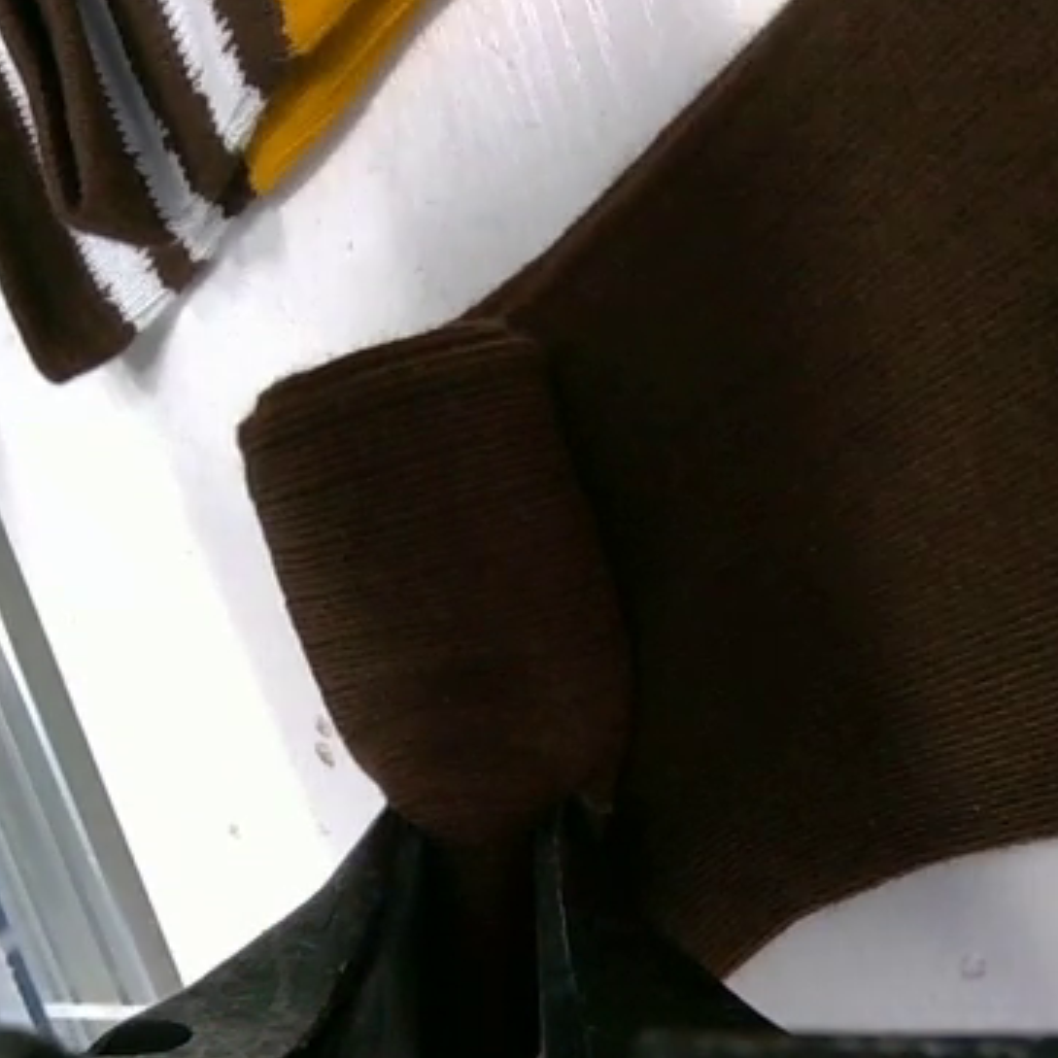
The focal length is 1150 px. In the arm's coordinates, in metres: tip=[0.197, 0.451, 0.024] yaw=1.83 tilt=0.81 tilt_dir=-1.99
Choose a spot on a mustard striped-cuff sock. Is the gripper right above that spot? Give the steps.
Mustard striped-cuff sock: pixel (103, 118)
Going straight down, the gripper lands at: (526, 794)
Offset right in the picture: about -0.063 m
Offset up in the picture: about 0.084 m
Picture right, in the arm's axes = (cos(yaw), sin(yaw)) = (cos(1.83), sin(1.83)) = (-0.256, 0.967)
Picture up, in the arm's axes = (-sin(yaw), cos(yaw)) = (-0.967, -0.256)
Move = offset right * picture right + offset up * picture up = -0.063 * (-0.256, 0.967) + 0.084 * (-0.967, -0.256) = (-0.065, -0.082) m
New position = tip + move = (0.197, 0.451) + (-0.065, -0.082) = (0.132, 0.369) m
Length of the move = sqrt((-0.065)^2 + (-0.082)^2) = 0.105 m
Lined up (within 0.02 m)? 0.105 >= 0.02, so no
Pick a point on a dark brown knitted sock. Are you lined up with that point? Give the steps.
Dark brown knitted sock: pixel (995, 374)
Going straight down, the gripper lands at: (526, 794)
Offset right in the picture: about 0.053 m
Offset up in the picture: about 0.060 m
Picture right, in the arm's axes = (cos(yaw), sin(yaw)) = (cos(1.83), sin(1.83)) = (-0.256, 0.967)
Picture up, in the arm's axes = (-sin(yaw), cos(yaw)) = (-0.967, -0.256)
Move = offset right * picture right + offset up * picture up = 0.053 * (-0.256, 0.967) + 0.060 * (-0.967, -0.256) = (-0.072, 0.036) m
New position = tip + move = (0.197, 0.451) + (-0.072, 0.036) = (0.125, 0.487) m
Length of the move = sqrt((-0.072)^2 + 0.036^2) = 0.080 m
Lined up (within 0.02 m)? 0.080 >= 0.02, so no
